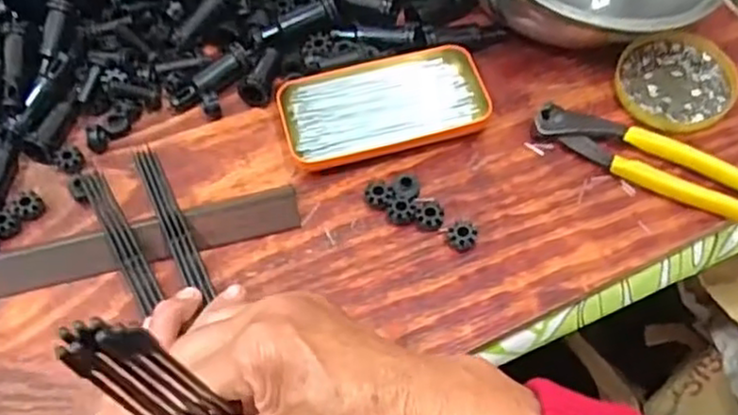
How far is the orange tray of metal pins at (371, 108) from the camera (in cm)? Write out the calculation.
Endpoints: (282, 130), (483, 80)
Actual size ≈ 14.9 cm
Apparent size = √((483 - 282)² + (130 - 80)²) = 207 px
Focal length ≈ 690 px
Distance from the camera = focal length × actual size / apparent size = 690 × 14.9 / 207 = 49.7 cm
